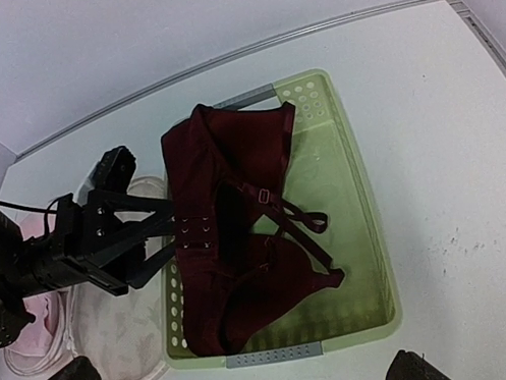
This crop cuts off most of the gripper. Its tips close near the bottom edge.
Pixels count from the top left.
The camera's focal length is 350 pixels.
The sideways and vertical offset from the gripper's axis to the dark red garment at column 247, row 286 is 0.3 cm to the right and 12.9 cm down.
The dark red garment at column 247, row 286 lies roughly 23.7 cm from the fingertips.
